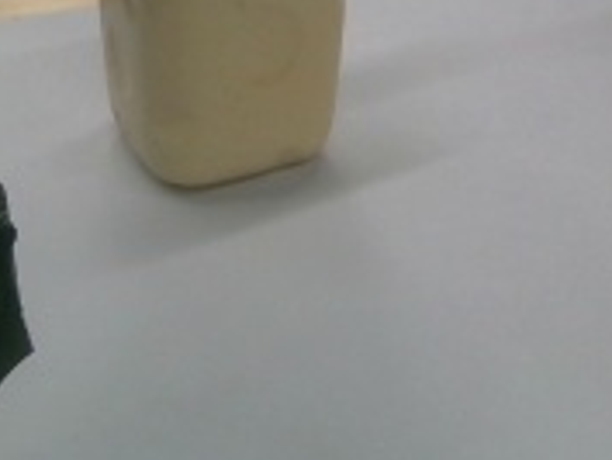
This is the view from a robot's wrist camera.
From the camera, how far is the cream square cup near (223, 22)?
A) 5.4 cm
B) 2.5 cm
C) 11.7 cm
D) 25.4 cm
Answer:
D
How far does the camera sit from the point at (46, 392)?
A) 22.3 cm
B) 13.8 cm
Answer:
A
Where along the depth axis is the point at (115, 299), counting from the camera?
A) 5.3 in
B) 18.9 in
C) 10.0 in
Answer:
C
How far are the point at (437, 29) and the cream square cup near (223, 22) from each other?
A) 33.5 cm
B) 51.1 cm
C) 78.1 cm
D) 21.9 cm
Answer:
D
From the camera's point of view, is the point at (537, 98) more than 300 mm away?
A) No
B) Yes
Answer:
B
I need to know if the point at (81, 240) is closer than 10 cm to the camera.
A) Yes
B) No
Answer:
B
